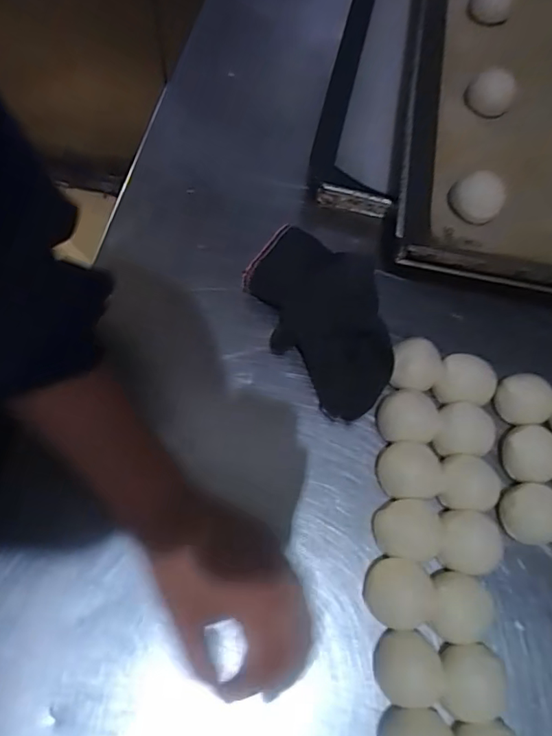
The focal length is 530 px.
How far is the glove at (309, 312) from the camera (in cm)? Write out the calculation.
Edges: (283, 226), (366, 413)
Real size: about 15.9 cm
Apparent size = sqrt((366 - 283)^2 + (413 - 226)^2) = 205 px
Distance from the camera = focal length * real size / apparent size = 530 * 15.9 / 205 = 41.1 cm
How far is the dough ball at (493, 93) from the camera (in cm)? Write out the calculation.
Edges: (464, 93), (516, 93)
Real size: about 4.6 cm
Apparent size = 516 - 464 = 52 px
Distance from the camera = focal length * real size / apparent size = 530 * 4.6 / 52 = 46.9 cm
